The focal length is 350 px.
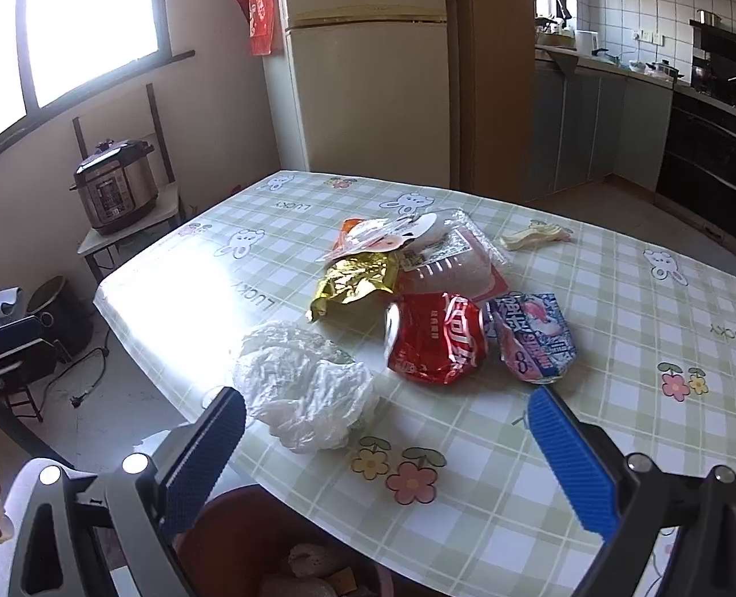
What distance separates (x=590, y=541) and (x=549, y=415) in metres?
0.22

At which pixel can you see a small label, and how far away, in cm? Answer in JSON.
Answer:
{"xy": [453, 257], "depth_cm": 37.6}

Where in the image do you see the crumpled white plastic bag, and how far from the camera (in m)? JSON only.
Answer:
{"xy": [304, 388], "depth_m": 0.272}

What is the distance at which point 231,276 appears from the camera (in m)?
0.52

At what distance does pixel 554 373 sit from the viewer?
29.2cm

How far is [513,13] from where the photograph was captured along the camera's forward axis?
0.78 metres

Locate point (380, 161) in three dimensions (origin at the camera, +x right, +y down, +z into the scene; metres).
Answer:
(0.033, -0.395, 0.963)

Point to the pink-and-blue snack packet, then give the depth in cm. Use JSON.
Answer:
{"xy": [534, 342], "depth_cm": 32.7}

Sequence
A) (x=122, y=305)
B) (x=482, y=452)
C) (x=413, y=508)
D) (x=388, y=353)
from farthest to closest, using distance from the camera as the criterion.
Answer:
(x=122, y=305) > (x=388, y=353) > (x=482, y=452) > (x=413, y=508)

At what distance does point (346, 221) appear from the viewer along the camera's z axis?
0.60 metres

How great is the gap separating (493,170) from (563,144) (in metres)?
0.61

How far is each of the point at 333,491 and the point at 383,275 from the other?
0.704 feet

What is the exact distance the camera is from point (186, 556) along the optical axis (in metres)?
0.30

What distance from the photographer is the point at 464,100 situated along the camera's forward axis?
959mm

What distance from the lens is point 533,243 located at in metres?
0.50

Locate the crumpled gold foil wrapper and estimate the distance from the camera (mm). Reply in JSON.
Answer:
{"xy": [355, 282], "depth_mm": 374}

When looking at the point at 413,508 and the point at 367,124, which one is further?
the point at 367,124

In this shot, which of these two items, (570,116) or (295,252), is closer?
(295,252)

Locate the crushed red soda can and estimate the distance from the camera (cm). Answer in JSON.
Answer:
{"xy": [437, 340], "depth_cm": 34.3}

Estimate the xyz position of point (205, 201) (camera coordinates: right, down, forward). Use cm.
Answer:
(-70.5, -41.0, 136.2)

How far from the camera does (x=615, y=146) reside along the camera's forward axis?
1.62m

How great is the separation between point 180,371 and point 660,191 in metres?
2.39
